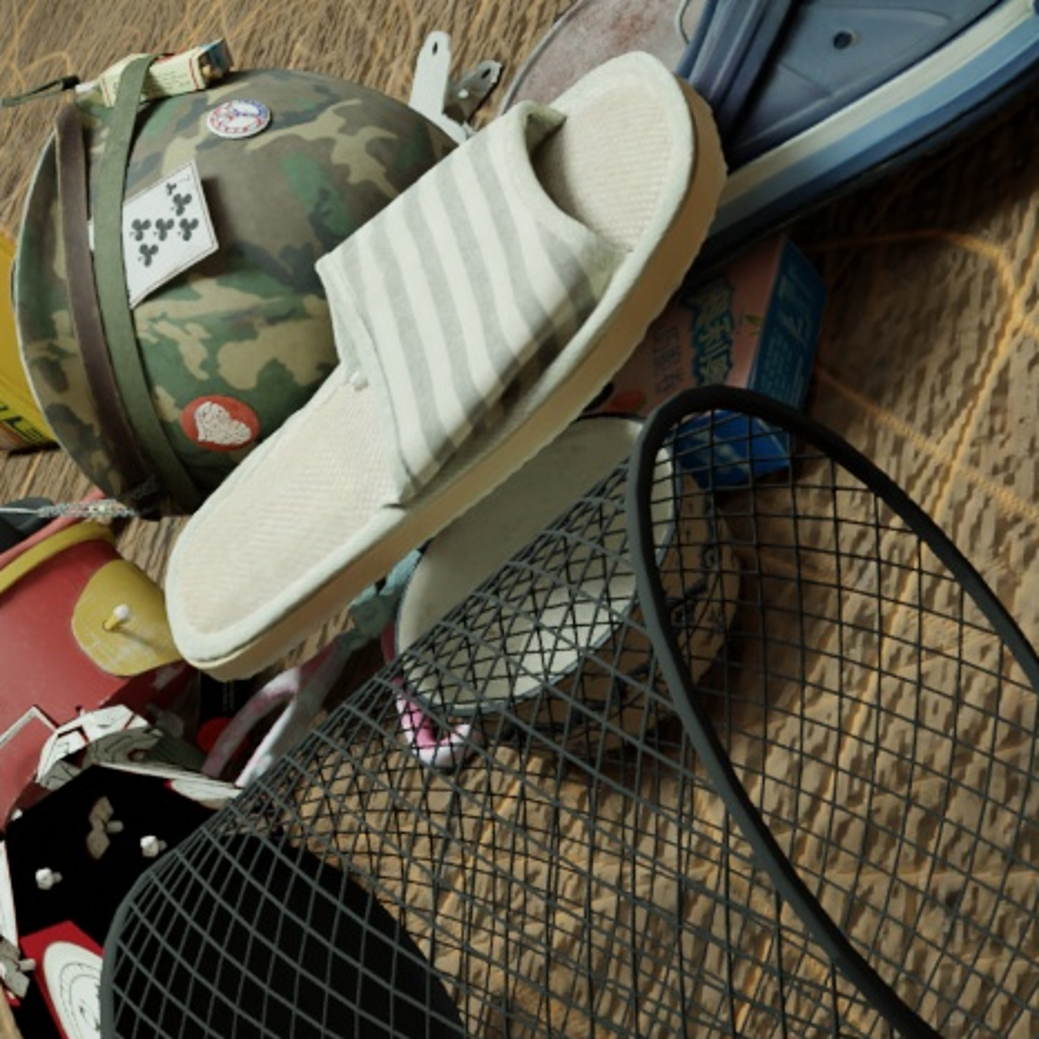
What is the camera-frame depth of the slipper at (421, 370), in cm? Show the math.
Edges: (164, 588), (713, 121)
Real span parallel to the image plane ~ 24.9 cm
Apparent span = sqrt((713 - 164)**2 + (588 - 121)**2) = 721 px
Focal length ~ 2050 px
Distance from the camera = focal length * real span / apparent span = 2050 * 24.9 / 721 = 70.8 cm
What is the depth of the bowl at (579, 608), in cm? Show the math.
Edges: (440, 722), (689, 473)
Real span parallel to the image plane ~ 11.5 cm
Apparent span = sqrt((689 - 440)**2 + (722 - 473)**2) = 352 px
Distance from the camera = focal length * real span / apparent span = 2050 * 11.5 / 352 = 67.0 cm
